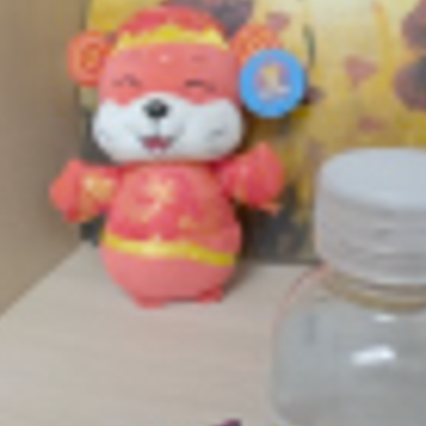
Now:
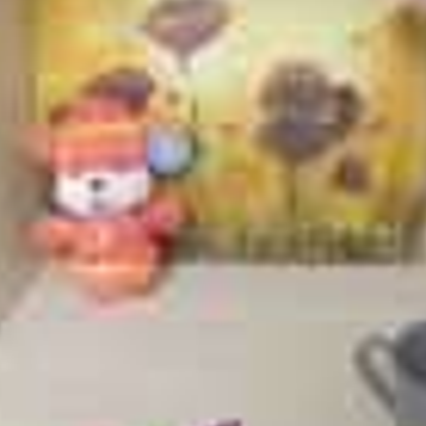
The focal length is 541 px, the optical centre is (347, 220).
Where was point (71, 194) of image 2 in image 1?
[116, 126]
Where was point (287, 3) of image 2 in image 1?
out of view
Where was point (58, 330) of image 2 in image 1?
[73, 336]
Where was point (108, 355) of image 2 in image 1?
[144, 380]
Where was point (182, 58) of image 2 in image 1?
out of view
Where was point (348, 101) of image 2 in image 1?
out of view
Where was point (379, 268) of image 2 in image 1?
out of view
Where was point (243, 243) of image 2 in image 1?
hidden
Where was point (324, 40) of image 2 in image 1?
out of view
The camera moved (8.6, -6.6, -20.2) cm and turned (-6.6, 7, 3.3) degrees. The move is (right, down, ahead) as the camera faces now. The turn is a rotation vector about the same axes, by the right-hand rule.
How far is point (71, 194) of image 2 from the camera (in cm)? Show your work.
In image 1: (116, 126)
Lens distortion: too large to triangulate
Depth by eye ≈ 52.1 cm
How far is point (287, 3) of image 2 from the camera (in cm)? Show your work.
In image 1: out of view, so can't triangulate
Depth by eye ≈ 58.0 cm
